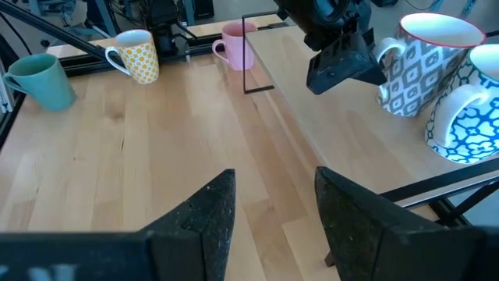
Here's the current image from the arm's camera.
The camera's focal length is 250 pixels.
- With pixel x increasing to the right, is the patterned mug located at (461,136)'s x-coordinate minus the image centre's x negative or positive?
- Positive
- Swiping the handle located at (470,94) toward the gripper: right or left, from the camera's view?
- Left
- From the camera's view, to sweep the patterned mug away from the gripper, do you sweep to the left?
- No
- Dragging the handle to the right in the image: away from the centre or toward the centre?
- Away from the centre
